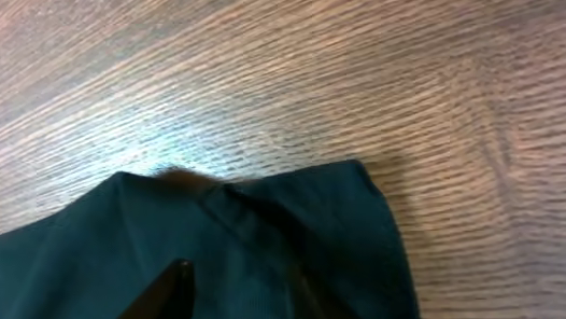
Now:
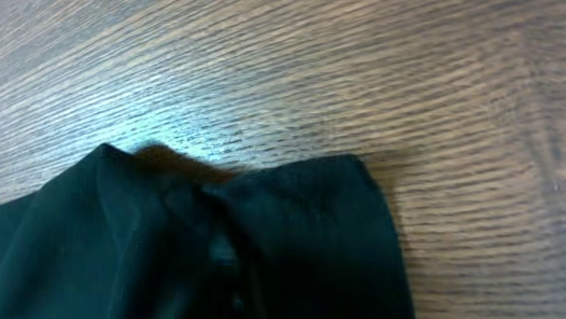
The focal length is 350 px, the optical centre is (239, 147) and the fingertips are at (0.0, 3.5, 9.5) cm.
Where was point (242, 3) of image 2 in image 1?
[238, 39]
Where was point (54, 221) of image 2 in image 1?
[74, 239]
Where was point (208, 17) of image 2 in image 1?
[208, 52]
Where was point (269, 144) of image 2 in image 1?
[267, 162]
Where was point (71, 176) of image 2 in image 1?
[92, 199]
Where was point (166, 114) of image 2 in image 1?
[174, 138]
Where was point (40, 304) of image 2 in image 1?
[62, 318]
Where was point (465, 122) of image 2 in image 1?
[432, 136]
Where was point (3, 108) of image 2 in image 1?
[21, 137]
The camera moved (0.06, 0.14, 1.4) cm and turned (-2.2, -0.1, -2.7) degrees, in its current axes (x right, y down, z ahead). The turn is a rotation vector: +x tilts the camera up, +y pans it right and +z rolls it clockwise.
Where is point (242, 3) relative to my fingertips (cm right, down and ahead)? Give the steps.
In image 1: (238, 39)
Lens distortion: small
With the camera's turn undone = (238, 39) rotated by (2.2, 0.1, 2.7) degrees = (244, 24)
Parallax in y = 24 − 3 = 21 px
Pixels from centre = 24 − 147 = -123 px
Depth = (focal length × move down − pixels from centre × move ahead) / parallax = (350 × 0.14 − (-123) × 1.4) / 21 = (49 − (-172.2)) / 21 = 221.2 / 21 = 10.5 cm
Right of the camera = (x − centre x) × depth / focal length = (242 − 239) × 10.5 / 350 = 0.1 cm
Down from the camera = (y − centre y) × depth / focal length = (3 − 147) × 10.5 / 350 = -4.3 cm
From the fingertips = (right, down, depth) − fingertips = (0.1, -4.3, 10.5) − (0.0, 3.5, 9.5) = (0.1, -7.8, 1.0) cm
Between the fingers? no
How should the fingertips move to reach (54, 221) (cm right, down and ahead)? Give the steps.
In image 1: (74, 239)
Lens distortion: small
With the camera's turn undone = (74, 239) rotated by (2.2, 0.1, 2.7) degrees = (72, 217)
Parallax in x = 72 − 54 = 18 px
Pixels from centre = 72 − 239 = -167 px
Depth = (focal length × move right − pixels from centre × move ahead) / parallax = (350 × 0.06 − (-167) × 1.4) / 18 = (21 − (-233.8)) / 18 = 254.8 / 18 = 14.2 cm
Right of the camera = (x − centre x) × depth / focal length = (54 − 239) × 14.2 / 350 = -7.5 cm
Down from the camera = (y − centre y) × depth / focal length = (221 − 147) × 14.2 / 350 = 3.0 cm
From the fingertips = (right, down, depth) − fingertips = (-7.5, 3.0, 14.2) − (0.0, 3.5, 9.5) = (-7.5, -0.5, 4.7) cm
Between the fingers? no
